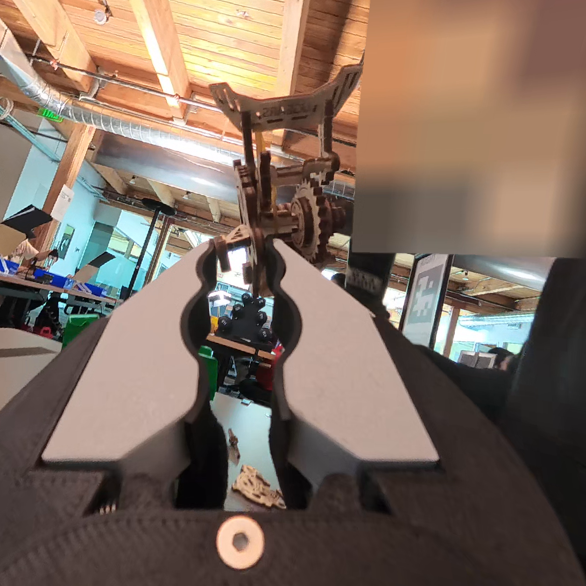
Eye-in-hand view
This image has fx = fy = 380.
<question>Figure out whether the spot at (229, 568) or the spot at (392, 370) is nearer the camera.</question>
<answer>spot at (229, 568)</answer>
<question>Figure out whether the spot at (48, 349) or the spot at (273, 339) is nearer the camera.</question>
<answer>spot at (48, 349)</answer>
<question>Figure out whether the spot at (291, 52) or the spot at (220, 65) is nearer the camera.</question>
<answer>spot at (291, 52)</answer>
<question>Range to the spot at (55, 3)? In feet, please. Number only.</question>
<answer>11</answer>
